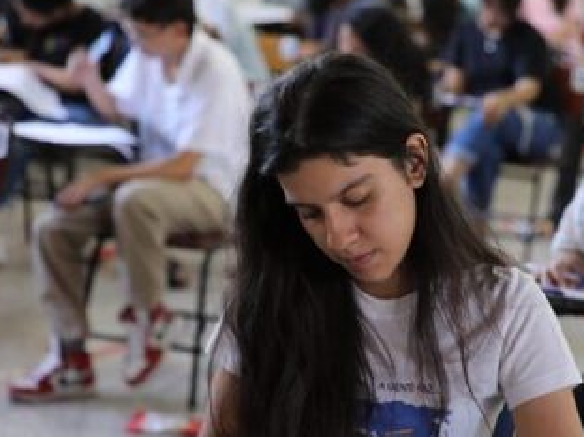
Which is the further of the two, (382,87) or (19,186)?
(19,186)

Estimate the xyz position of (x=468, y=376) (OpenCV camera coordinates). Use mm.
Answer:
(194, 173, 1597)

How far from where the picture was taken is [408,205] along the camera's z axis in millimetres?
1563

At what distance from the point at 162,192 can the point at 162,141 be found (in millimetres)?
284

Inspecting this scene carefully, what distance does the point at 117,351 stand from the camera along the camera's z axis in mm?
4346

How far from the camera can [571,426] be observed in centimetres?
153

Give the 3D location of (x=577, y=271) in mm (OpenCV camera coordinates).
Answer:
(511, 94, 2604)

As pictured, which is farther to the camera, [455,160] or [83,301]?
[455,160]

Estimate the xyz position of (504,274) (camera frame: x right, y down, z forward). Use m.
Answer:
(0.24, 0.06, 1.62)

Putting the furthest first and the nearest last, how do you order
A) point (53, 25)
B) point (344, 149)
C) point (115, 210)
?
point (53, 25) → point (115, 210) → point (344, 149)

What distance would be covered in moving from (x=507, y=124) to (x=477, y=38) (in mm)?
514

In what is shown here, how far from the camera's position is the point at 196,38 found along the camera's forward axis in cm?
393

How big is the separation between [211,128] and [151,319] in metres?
0.54

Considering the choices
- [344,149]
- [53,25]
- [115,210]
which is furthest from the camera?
[53,25]

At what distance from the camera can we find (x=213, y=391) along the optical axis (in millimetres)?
1691

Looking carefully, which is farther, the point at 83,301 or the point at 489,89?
the point at 489,89

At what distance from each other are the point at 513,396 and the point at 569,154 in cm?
418

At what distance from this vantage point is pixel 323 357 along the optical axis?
162 centimetres

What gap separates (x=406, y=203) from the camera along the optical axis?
1.56 m

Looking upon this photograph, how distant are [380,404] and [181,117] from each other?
7.84 ft

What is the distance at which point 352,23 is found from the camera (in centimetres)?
476

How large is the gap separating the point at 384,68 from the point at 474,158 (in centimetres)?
395

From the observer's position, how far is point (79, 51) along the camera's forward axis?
473 centimetres
